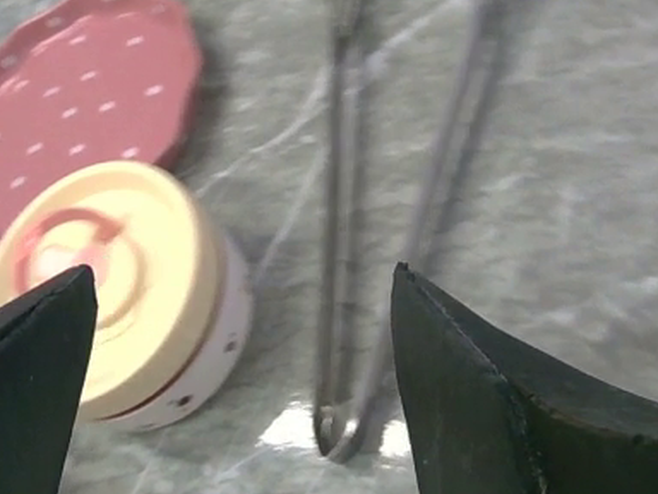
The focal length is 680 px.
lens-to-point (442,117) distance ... 13.4 inches
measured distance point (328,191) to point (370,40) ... 3.8 inches
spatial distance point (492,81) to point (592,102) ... 1.9 inches
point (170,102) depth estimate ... 15.4 inches
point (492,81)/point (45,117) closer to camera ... Point (492,81)
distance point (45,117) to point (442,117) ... 10.1 inches
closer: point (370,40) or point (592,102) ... Point (592,102)
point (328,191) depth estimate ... 13.6 inches
